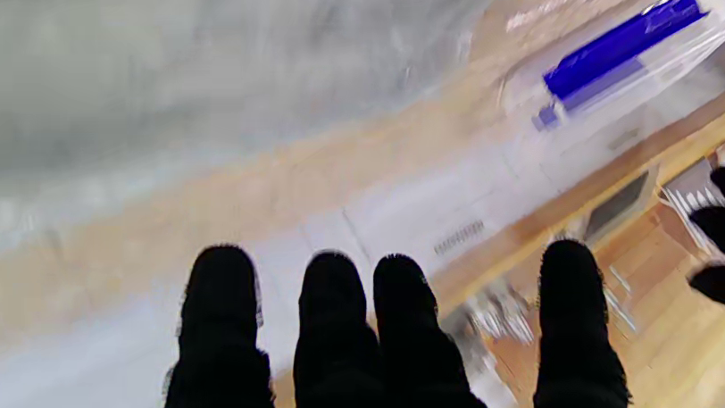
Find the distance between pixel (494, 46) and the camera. 0.333 m
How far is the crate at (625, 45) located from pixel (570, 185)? 0.324 m
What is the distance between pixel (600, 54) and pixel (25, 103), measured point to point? 0.383 m
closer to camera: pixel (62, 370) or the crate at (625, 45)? the crate at (625, 45)
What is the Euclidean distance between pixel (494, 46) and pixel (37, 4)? 0.267 m
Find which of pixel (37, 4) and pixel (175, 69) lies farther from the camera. pixel (175, 69)
